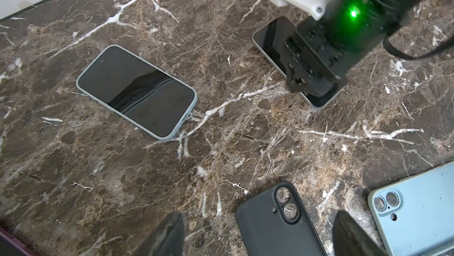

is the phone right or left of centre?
left
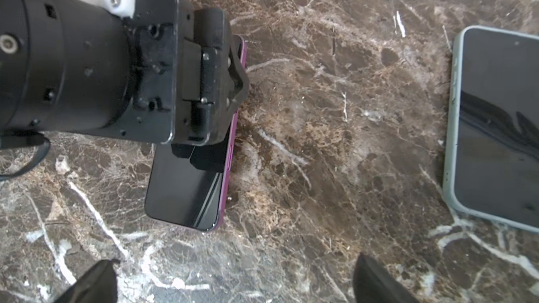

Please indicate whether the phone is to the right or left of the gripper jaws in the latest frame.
right
